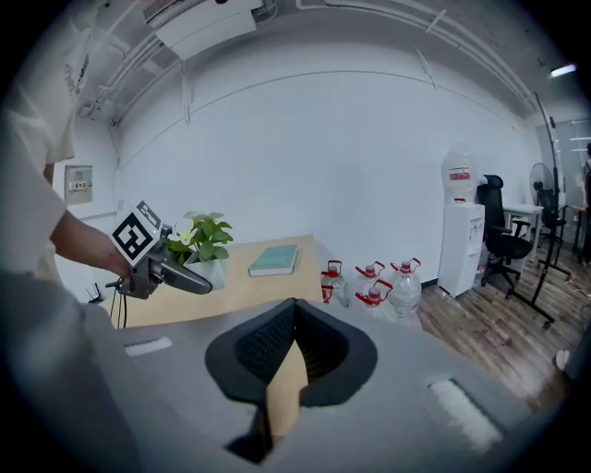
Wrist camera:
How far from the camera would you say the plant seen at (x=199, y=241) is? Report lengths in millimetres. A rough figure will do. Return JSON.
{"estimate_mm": 210}
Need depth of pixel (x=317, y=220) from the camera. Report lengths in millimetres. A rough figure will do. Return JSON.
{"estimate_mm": 1024}
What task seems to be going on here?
Possibly handling a potted plant with hand-held grippers.
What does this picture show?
A fisheye view past a gripper's dark jaws shows a room with a wooden table holding a book and a potted plant, water bottles on the floor, a water dispenser and an office chair, while a person at the left holds a device with a black and white marker.
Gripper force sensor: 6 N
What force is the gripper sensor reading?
The gripper force sensor reads 6 N.
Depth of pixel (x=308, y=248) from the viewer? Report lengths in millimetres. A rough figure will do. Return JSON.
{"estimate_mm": 704}
